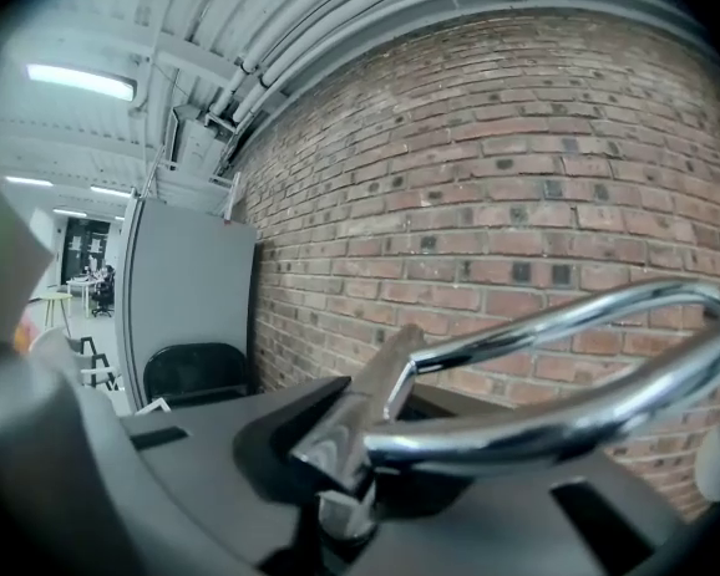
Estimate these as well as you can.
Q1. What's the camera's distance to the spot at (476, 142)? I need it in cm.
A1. 34.1 centimeters

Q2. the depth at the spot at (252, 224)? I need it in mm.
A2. 1016 millimeters

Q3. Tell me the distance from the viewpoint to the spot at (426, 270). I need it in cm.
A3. 41.2 centimeters

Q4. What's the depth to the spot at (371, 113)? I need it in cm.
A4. 53.2 centimeters

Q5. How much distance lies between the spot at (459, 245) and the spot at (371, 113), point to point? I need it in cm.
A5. 58.7 centimeters

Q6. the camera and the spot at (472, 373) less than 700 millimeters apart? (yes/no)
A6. yes

